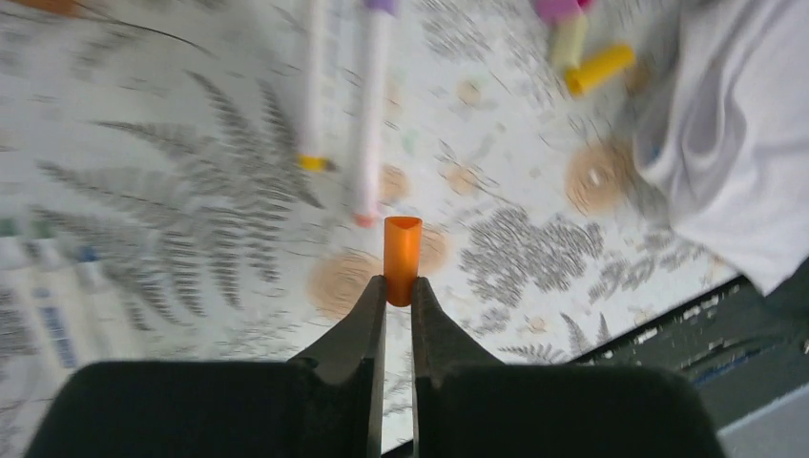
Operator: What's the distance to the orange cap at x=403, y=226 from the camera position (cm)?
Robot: 13.7 centimeters
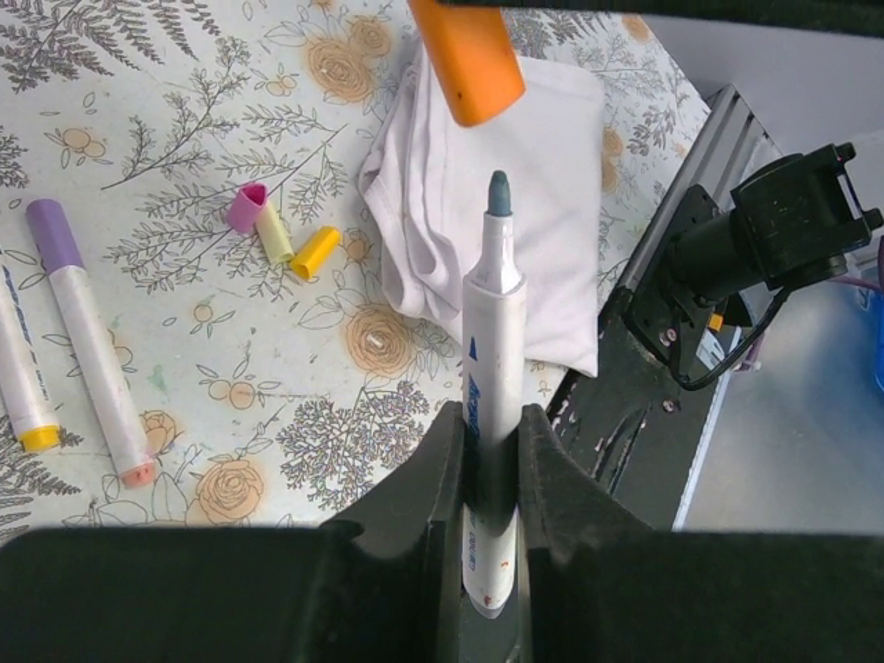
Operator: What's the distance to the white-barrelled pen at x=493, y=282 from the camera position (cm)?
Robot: 10.8 centimeters
